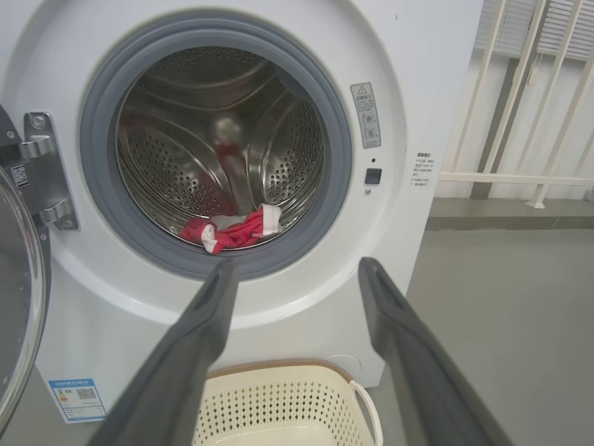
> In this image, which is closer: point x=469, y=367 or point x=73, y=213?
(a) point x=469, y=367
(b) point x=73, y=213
b
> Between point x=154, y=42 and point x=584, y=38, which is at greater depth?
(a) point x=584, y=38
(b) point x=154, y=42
a
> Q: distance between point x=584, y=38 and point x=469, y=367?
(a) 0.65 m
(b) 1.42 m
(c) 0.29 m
b
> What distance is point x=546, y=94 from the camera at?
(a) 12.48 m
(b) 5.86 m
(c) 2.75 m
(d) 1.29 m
d
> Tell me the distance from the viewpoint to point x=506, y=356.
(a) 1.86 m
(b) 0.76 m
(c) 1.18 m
b
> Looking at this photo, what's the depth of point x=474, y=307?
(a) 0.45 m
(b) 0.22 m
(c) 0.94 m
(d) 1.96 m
c
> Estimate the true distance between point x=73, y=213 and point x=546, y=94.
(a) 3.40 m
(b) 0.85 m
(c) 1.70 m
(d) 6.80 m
c
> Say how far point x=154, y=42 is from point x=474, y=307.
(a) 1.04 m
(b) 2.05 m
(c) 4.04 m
a
